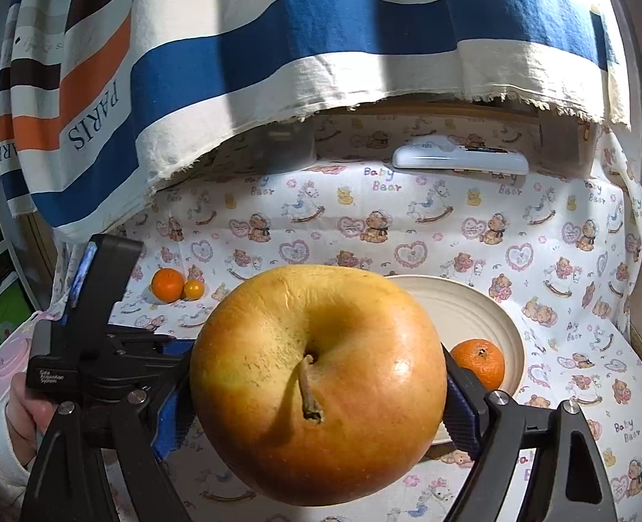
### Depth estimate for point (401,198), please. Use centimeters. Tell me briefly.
Estimated at 26.8 cm.

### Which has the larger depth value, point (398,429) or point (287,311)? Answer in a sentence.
That's point (287,311).

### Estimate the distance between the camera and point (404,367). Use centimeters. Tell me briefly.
6.9 cm, roughly.

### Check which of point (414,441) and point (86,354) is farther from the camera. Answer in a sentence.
The more distant is point (86,354).

